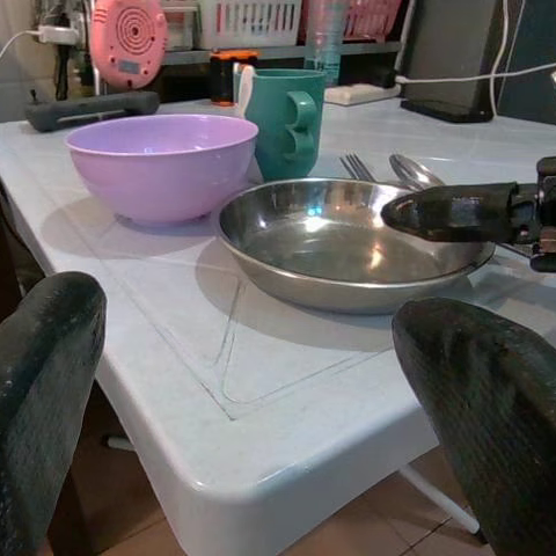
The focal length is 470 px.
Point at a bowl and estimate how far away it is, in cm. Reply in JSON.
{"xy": [167, 168], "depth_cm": 29.6}
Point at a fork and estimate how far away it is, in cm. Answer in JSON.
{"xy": [352, 162], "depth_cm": 40.7}
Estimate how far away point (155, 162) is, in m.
0.292
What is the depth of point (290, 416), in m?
0.189
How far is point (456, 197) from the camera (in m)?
0.256
